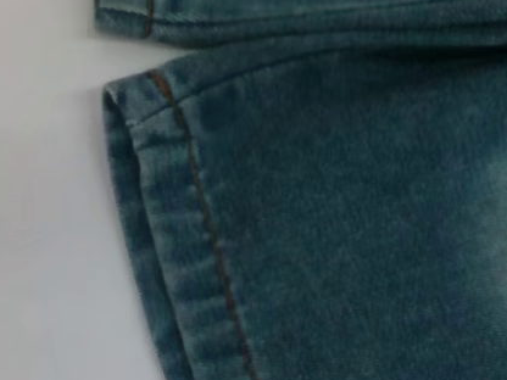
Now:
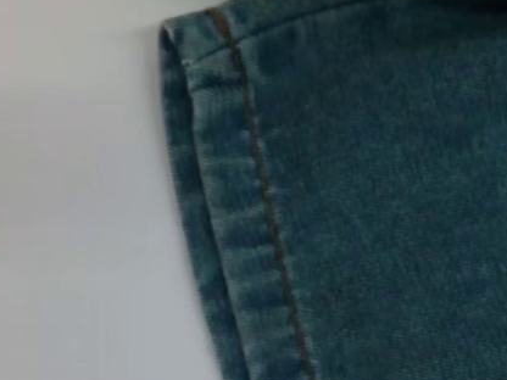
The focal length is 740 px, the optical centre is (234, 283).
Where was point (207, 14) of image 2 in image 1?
[148, 76]
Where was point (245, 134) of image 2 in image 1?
[192, 189]
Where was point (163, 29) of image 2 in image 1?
[106, 92]
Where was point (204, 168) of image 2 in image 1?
[153, 224]
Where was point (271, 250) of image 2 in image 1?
[223, 301]
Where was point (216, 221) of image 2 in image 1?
[168, 275]
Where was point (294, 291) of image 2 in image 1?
[248, 340]
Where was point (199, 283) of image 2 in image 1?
[154, 336]
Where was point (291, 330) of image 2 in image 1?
[247, 379]
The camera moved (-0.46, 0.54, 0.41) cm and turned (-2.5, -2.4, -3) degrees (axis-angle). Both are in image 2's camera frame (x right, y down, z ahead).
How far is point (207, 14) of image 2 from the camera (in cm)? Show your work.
Same point in image 1: (148, 76)
Lens distortion: small
With the camera's turn undone = (148, 76) rotated by (2.5, 2.4, 3) degrees = (190, 38)
Shift in y = 38 - 14 = 24 px
Pixels from centre = 38 - 283 = -245 px
Depth = (focal length · move down - pixels from centre · move ahead) / shift = (740 · 0.54 - (-245) · 0.41) / 24 = (399.6 - (-100.45)) / 24 = 500.05 / 24 = 20.8 cm
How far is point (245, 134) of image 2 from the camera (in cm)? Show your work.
Same point in image 1: (192, 189)
Lens distortion: small
With the camera's turn undone = (192, 189) rotated by (2.5, 2.4, 3) degrees = (229, 155)
Shift in y = 155 - 134 = 21 px
Pixels from centre = 155 - 283 = -128 px
Depth = (focal length · move down - pixels from centre · move ahead) / shift = (740 · 0.54 - (-128) · 0.41) / 21 = (399.6 - (-52.48)) / 21 = 452.08 / 21 = 21.5 cm
